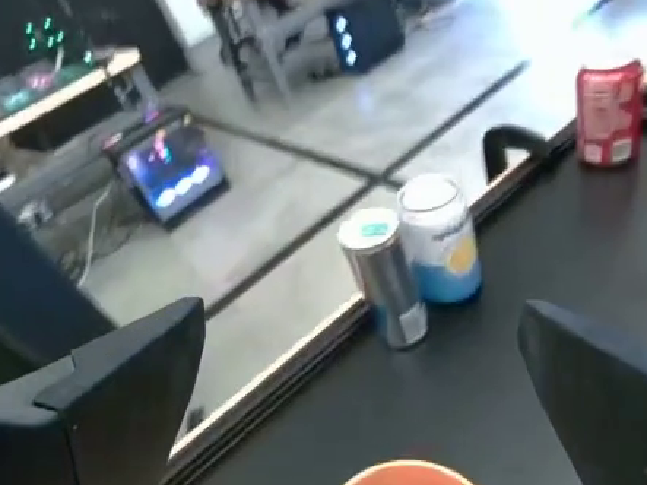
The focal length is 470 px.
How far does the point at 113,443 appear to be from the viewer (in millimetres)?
70

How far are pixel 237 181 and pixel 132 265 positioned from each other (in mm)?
774

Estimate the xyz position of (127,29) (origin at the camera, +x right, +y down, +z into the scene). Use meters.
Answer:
(-1.701, -1.847, 4.067)

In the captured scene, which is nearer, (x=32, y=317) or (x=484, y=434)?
(x=484, y=434)

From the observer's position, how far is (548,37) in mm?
2918

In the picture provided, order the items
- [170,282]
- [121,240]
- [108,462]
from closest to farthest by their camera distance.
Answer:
[108,462] < [170,282] < [121,240]

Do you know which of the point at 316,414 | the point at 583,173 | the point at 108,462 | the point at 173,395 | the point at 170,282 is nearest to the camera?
the point at 108,462

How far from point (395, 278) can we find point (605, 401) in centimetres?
33.6

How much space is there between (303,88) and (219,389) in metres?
2.722

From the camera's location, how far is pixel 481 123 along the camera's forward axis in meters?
2.404

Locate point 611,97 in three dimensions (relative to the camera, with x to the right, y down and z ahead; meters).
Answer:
(0.309, -0.156, 0.506)

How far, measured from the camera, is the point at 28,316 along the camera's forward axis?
1.186 m

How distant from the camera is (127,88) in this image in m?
3.091

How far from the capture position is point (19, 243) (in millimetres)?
1227

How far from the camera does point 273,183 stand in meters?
2.666

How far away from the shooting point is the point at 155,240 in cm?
263.1

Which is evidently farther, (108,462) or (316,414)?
(316,414)

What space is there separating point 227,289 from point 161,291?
38.6cm

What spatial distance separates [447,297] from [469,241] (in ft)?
0.201

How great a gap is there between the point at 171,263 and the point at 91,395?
2430 mm

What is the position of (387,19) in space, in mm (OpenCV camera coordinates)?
(464, -1612, 3411)

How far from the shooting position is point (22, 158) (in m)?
2.566

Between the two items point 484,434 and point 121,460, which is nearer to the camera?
point 121,460
